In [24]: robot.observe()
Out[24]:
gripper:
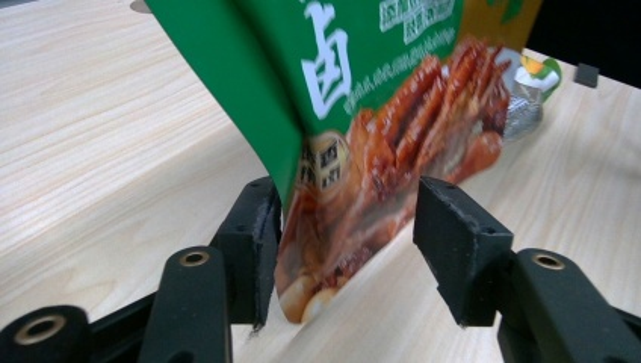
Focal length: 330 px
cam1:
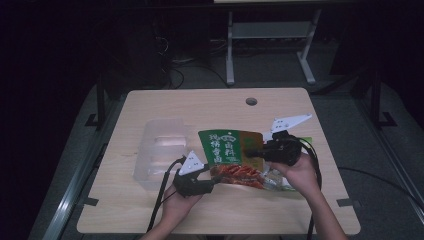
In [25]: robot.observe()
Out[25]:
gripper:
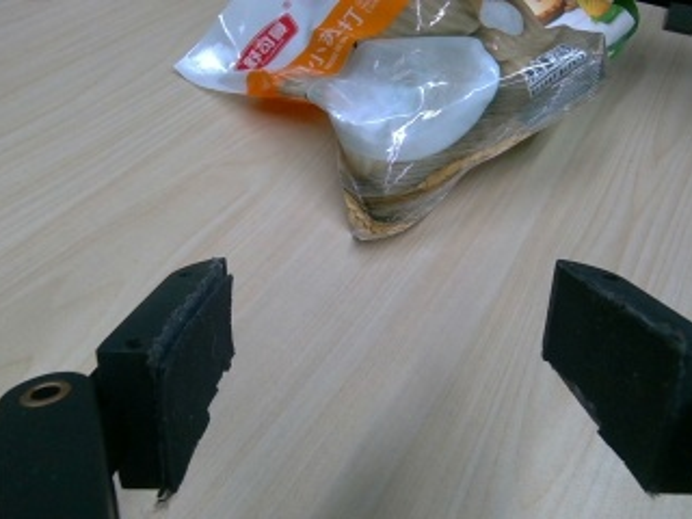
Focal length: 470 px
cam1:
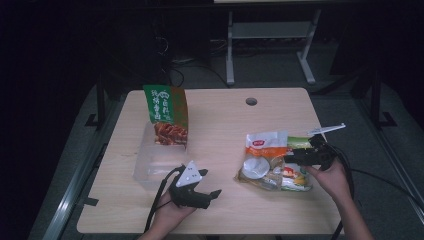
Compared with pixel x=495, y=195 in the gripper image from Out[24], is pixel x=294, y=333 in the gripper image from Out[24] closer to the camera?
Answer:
Yes
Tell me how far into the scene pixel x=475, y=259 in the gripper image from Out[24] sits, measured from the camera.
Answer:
2.9 inches
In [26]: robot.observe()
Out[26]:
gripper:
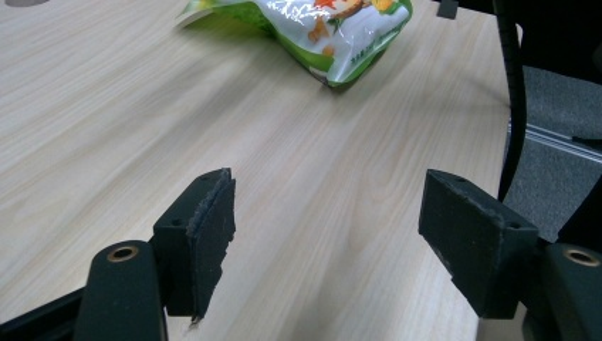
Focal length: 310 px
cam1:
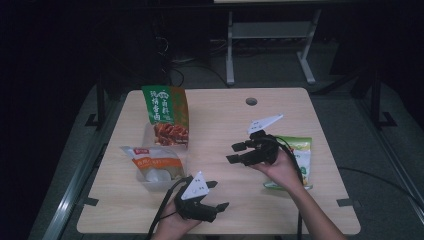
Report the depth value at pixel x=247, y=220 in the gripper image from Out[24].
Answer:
3.1 inches
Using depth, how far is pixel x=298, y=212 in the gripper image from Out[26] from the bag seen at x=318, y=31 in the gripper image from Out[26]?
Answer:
5.8 inches
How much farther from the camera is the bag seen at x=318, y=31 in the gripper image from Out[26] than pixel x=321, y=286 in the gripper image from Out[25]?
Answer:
2.0 inches
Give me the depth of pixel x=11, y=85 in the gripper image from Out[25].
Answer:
11.0 inches
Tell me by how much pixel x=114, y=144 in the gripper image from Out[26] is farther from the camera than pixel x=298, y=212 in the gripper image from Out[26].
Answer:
1.2 inches
